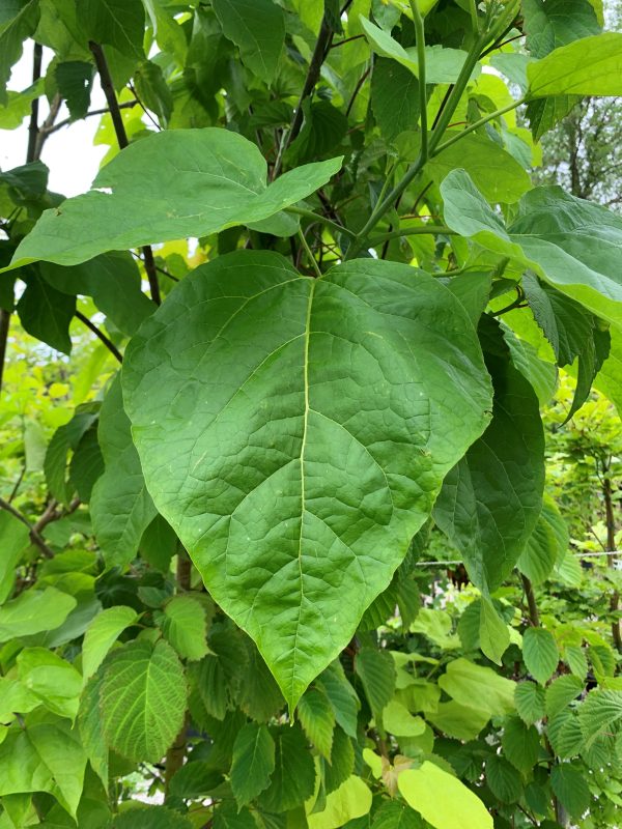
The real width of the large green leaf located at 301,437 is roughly 0.20 m.
